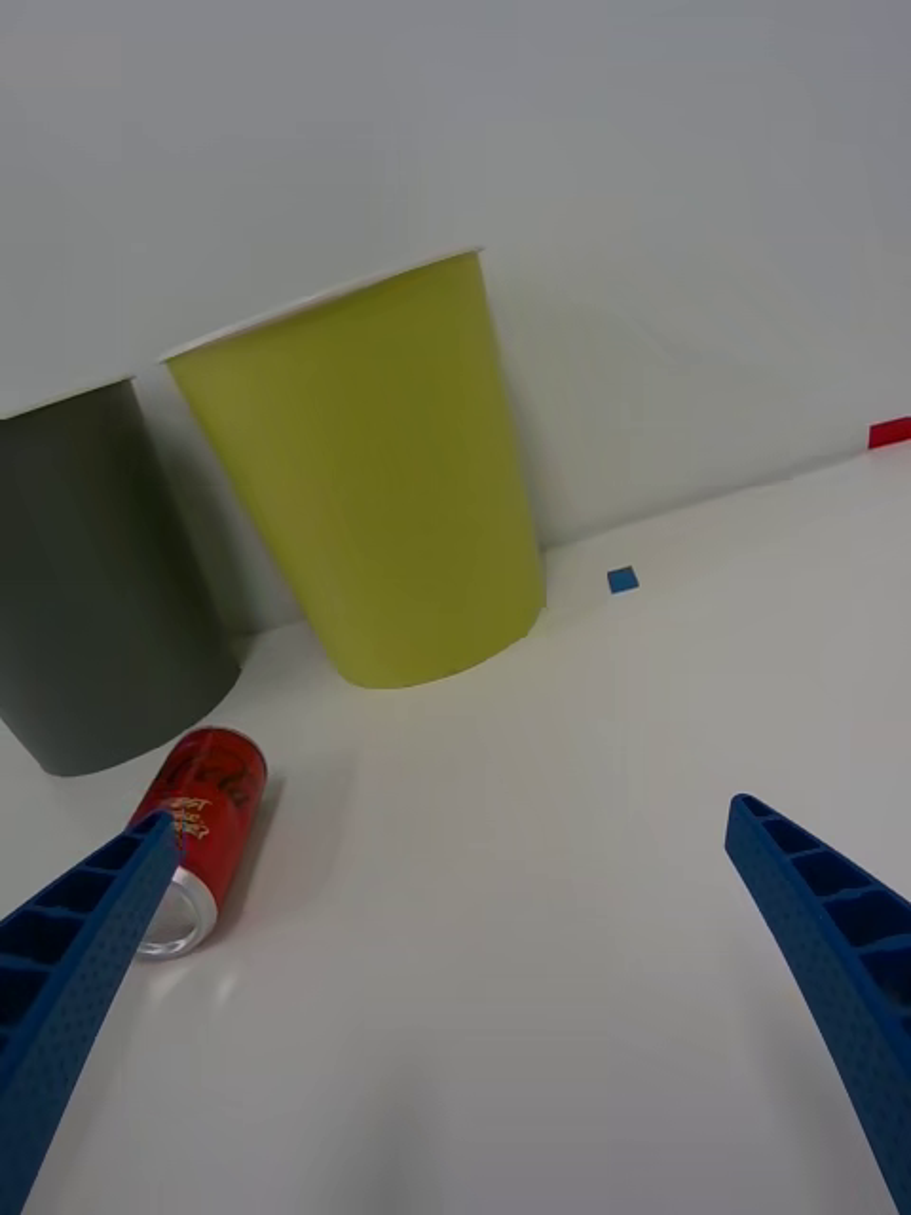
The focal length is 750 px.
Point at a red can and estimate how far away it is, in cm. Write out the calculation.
Position in the image: (200, 821)
Edge pixels: (139, 957), (230, 730)
Span in pixels = √((230 - 139)² + (957 - 730)²) = 245 px
True span ≈ 11.2 cm
Distance = focal length · true span / span in pixels = 750 · 11.2 / 245 = 34.3 cm
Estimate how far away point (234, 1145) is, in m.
0.232
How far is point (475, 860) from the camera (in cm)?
31.4
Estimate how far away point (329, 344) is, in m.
0.373
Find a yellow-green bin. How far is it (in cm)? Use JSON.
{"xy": [382, 492], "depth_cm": 41.5}
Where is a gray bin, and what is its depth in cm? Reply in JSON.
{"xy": [97, 572], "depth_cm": 46.9}
